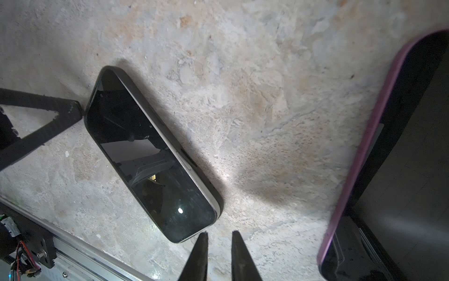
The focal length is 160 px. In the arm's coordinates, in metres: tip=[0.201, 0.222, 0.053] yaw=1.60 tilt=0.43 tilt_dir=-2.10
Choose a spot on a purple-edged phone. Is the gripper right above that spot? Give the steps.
Purple-edged phone: pixel (359, 158)
Going straight down, the gripper lands at: (232, 203)
Error right in the image ≈ 0.076 m
Error up in the image ≈ 0.046 m
Image right, in the arm's axes = (cos(yaw), sin(yaw)) = (cos(1.60), sin(1.60)) = (-0.029, 1.000)
Image up, in the arm's axes = (-sin(yaw), cos(yaw)) = (-1.000, -0.029)
Move = error right · image right + error up · image up = 0.076 · (-0.029, 1.000) + 0.046 · (-1.000, -0.029) = (-0.048, 0.075) m
Target = tip + move = (0.201, 0.222) + (-0.048, 0.075) = (0.153, 0.297) m
Distance to move = √((-0.048)² + 0.075²) = 0.089 m
Lined up (within 0.02 m)? 0.089 ≥ 0.02, so no
